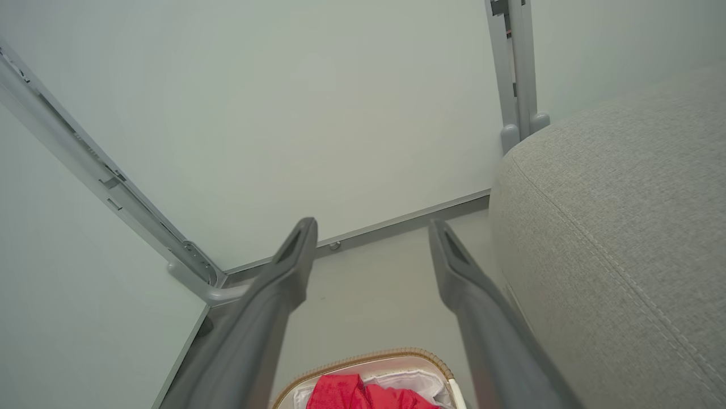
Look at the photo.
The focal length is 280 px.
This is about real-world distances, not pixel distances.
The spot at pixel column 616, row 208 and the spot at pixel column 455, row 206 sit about 570 millimeters from each other.
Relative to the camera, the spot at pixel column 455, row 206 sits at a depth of 811 millimeters.
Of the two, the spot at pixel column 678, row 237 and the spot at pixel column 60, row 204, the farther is the spot at pixel column 60, row 204.
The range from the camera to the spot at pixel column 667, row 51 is 540 millimeters.
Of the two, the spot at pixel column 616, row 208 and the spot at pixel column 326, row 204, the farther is the spot at pixel column 326, row 204.
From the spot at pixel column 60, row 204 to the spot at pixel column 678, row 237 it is 937 millimeters.
